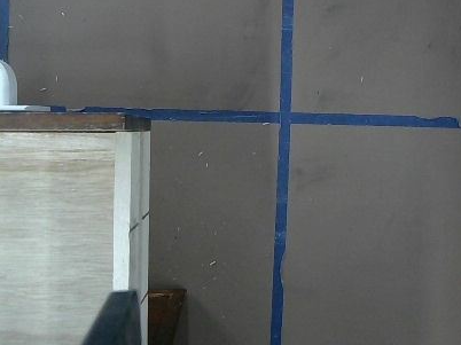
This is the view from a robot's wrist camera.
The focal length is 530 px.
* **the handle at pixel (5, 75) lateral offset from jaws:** Left by 16.1 cm
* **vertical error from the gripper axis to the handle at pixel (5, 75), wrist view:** Up by 6.1 cm
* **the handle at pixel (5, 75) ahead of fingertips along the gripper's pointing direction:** 15.6 cm
